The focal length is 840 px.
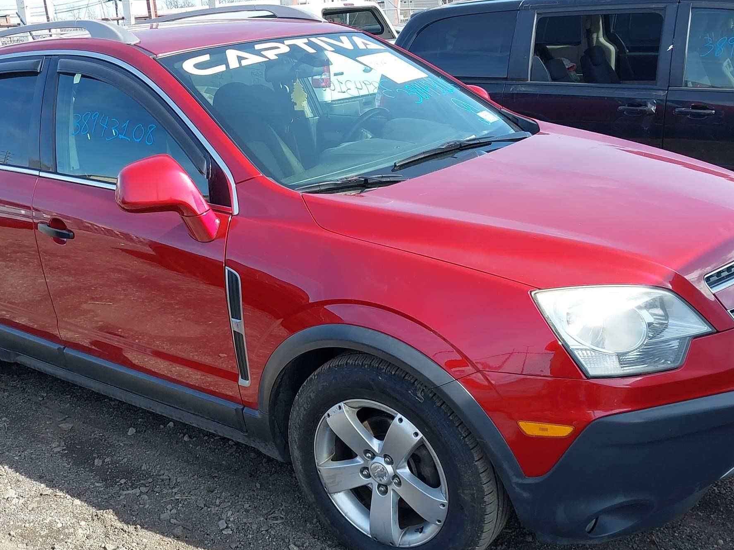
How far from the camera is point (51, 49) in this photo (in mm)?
3787

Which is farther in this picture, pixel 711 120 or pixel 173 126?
pixel 711 120

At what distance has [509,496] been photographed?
2482 mm

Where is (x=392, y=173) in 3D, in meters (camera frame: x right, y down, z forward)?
(0.09, -0.37, 3.13)

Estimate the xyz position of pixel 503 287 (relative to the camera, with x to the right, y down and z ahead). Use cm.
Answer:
(38, 4, 239)

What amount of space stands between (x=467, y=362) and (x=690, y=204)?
1.03 meters

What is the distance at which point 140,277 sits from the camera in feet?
10.7

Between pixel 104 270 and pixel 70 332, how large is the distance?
504 millimetres

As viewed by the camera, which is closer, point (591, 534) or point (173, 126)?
point (591, 534)

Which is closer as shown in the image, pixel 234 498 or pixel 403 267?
pixel 403 267

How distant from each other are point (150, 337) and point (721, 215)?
215 cm

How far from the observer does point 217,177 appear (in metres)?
3.05

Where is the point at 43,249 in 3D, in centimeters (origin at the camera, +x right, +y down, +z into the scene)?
(-144, -11, 368)

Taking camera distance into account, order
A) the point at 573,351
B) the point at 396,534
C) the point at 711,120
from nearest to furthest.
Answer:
the point at 573,351 < the point at 396,534 < the point at 711,120

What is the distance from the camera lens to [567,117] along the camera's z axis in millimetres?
6269

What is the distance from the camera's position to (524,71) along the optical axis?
255 inches

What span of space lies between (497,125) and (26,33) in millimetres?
2736

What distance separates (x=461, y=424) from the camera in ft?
8.12

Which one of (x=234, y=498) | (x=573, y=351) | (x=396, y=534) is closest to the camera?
(x=573, y=351)

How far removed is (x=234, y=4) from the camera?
16.2ft

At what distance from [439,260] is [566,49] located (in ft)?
14.3

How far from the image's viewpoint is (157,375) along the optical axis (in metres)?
3.42

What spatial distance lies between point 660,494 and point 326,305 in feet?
3.73
